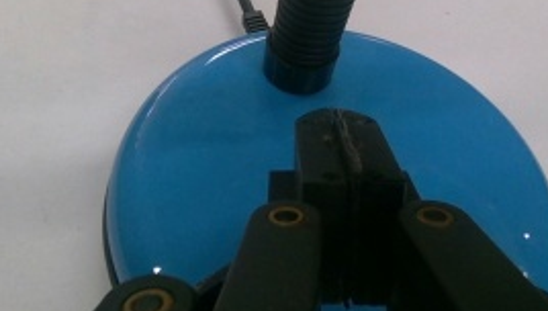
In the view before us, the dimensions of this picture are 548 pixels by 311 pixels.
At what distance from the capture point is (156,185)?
0.123 meters

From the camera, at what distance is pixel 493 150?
0.140 metres

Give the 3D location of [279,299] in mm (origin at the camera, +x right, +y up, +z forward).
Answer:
(1, -18, 55)

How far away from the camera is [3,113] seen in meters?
0.163

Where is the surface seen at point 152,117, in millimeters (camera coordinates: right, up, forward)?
(-37, 12, 137)

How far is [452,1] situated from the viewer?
239 mm

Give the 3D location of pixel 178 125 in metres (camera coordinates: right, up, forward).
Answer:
(-0.029, 0.009, 0.136)

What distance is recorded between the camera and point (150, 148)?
0.427 feet

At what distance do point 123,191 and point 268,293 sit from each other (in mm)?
79

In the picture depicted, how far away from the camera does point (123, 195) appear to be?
0.403 feet

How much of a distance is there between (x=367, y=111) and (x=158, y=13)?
0.117m

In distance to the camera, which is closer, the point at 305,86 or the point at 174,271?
the point at 174,271

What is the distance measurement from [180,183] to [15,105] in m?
0.085

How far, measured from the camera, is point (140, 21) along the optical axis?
0.202m

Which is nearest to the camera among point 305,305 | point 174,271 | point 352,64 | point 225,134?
point 305,305

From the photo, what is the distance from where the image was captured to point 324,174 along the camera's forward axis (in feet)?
0.269

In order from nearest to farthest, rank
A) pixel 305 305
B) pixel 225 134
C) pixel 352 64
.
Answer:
pixel 305 305, pixel 225 134, pixel 352 64

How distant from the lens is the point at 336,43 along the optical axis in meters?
0.138

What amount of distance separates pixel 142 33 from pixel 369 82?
0.346ft

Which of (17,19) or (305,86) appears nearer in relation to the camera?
(305,86)

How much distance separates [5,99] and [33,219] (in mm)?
56

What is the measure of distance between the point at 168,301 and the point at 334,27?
0.320 ft

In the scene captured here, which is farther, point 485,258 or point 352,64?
point 352,64
